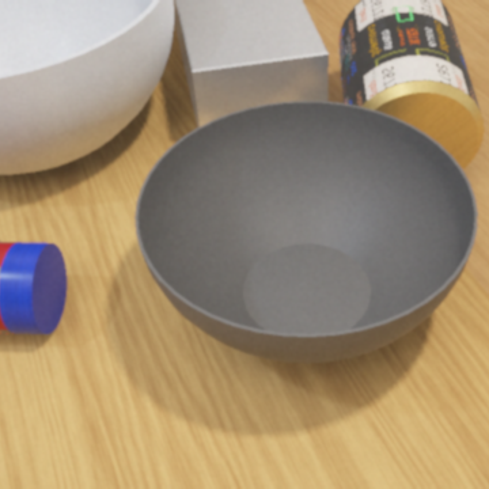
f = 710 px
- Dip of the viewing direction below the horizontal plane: 46°
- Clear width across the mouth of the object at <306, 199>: 14.6 centimeters
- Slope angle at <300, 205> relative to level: 42°
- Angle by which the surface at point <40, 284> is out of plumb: 0°
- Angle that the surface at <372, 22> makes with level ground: 32°
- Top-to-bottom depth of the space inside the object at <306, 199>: 6.1 centimeters
